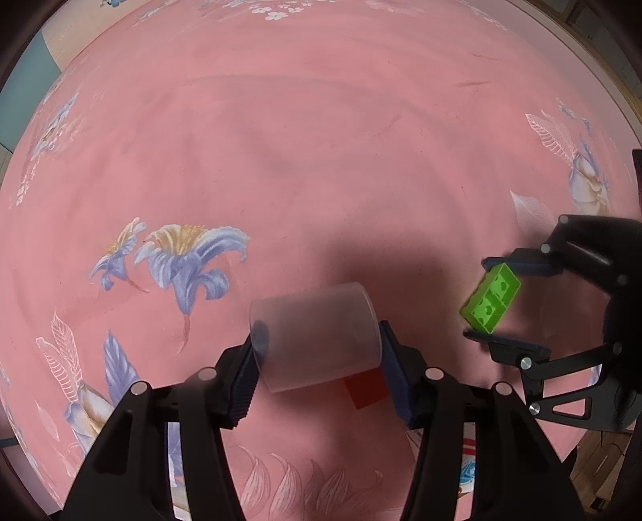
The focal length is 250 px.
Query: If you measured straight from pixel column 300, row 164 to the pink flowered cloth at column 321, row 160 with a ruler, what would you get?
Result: About 0.6 inches.
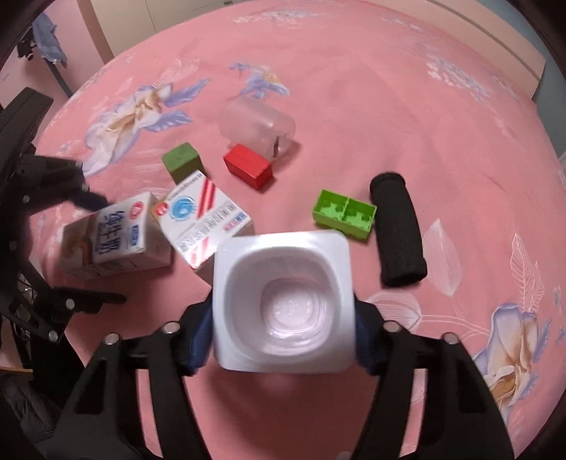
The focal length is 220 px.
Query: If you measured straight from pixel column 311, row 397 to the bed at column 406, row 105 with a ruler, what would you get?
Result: About 13.2 inches.
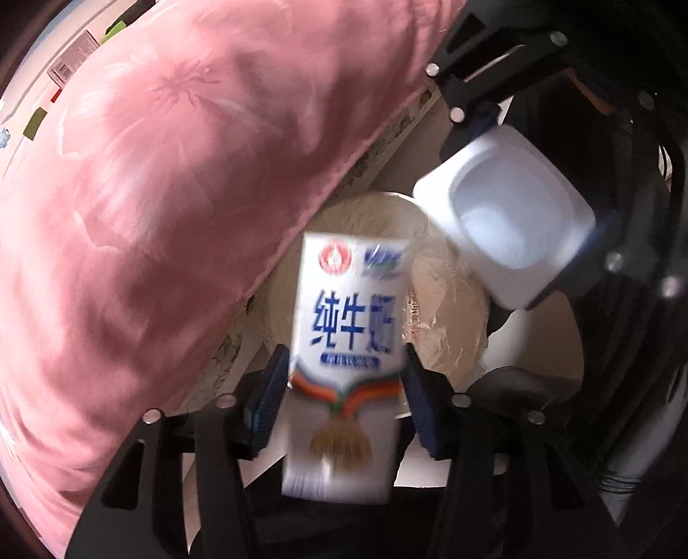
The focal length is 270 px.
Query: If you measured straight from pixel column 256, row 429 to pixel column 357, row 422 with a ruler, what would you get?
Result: About 1.5 inches.
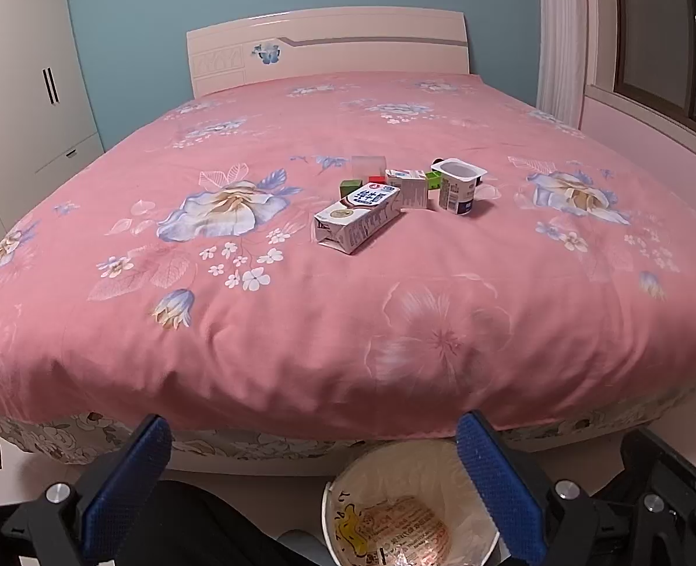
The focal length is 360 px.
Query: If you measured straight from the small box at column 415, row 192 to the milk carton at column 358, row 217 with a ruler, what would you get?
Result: About 4.6 inches.
